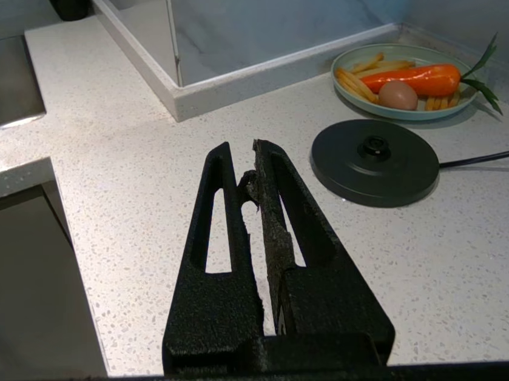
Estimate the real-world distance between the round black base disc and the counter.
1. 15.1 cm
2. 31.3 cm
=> 2
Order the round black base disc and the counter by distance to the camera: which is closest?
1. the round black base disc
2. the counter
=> 1
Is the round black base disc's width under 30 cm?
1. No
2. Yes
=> 2
